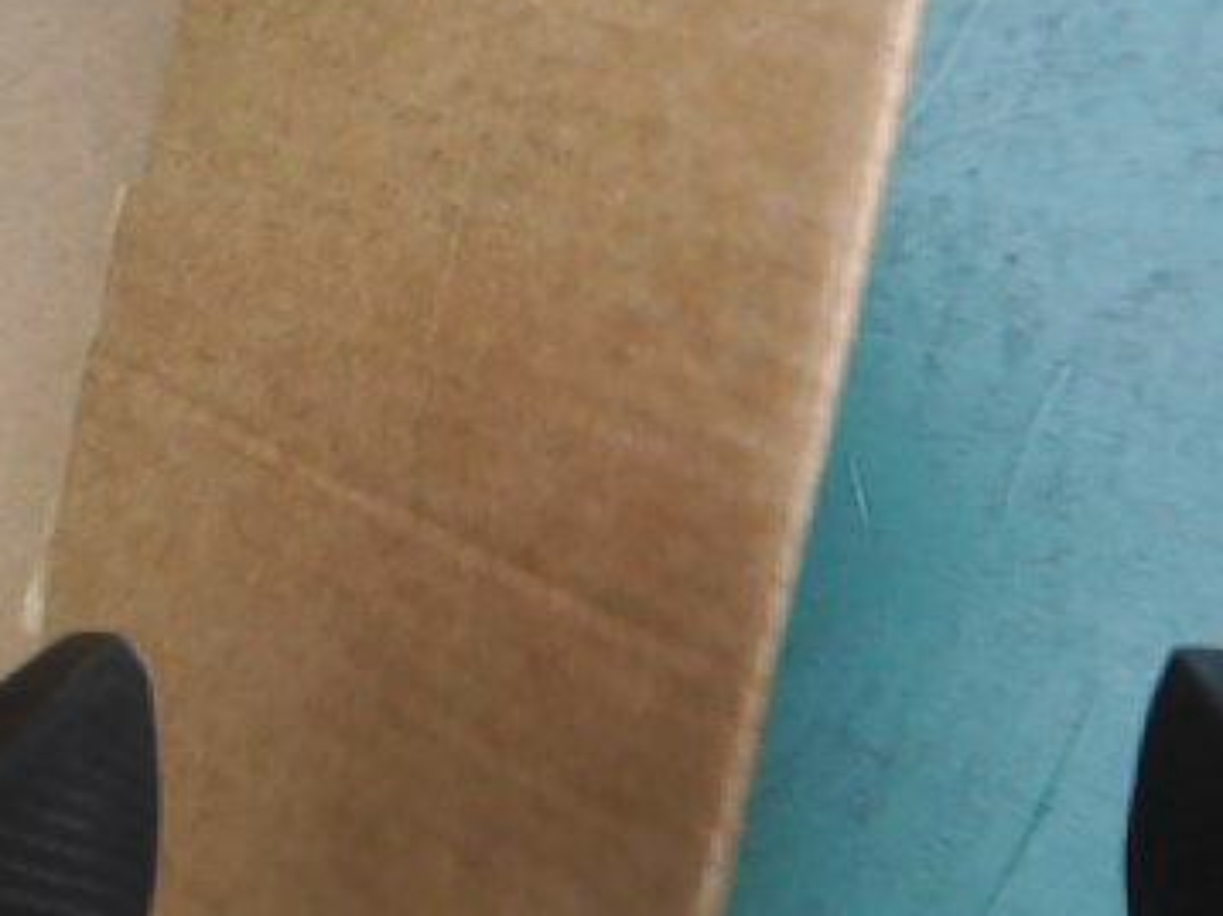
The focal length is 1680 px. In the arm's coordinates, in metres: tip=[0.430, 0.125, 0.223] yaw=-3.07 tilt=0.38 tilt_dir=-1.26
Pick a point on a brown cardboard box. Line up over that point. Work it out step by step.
Brown cardboard box: at (466, 312)
Going straight down, the gripper lands at: (660, 706)
Offset right in the image: about -0.021 m
Offset up in the image: about 0.033 m
Image right, in the arm's axes = (cos(yaw), sin(yaw)) = (cos(-3.07), sin(-3.07)) = (-0.997, -0.072)
Image up, in the arm's axes = (-sin(yaw), cos(yaw)) = (0.072, -0.997)
Move = offset right * image right + offset up * image up = -0.021 * (-0.997, -0.072) + 0.033 * (0.072, -0.997) = (0.023, -0.031) m
Goal = tip + move = (0.430, 0.125) + (0.023, -0.031) = (0.453, 0.094) m
Distance to move = sqrt(0.023^2 + (-0.031)^2) = 0.039 m
Lined up before moving (within 0.02 m)? 0.039 >= 0.02, so no
